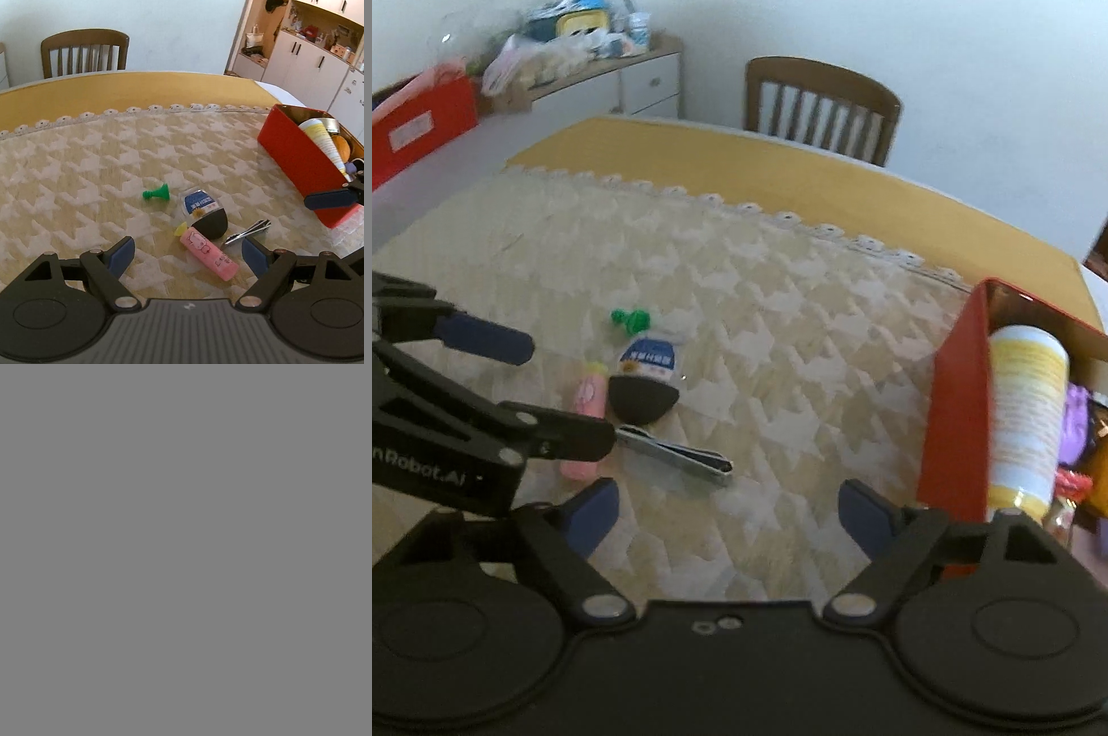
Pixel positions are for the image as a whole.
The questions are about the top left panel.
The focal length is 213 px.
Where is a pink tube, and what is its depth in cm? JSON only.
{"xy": [209, 254], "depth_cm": 15.9}
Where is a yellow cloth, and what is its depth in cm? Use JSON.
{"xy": [134, 88], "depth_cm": 34.6}
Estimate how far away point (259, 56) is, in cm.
238.3
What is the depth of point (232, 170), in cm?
25.2
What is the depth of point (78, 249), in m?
0.152
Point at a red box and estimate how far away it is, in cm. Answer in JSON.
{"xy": [299, 161], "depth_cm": 24.7}
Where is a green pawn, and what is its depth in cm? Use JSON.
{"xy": [156, 193], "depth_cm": 19.7}
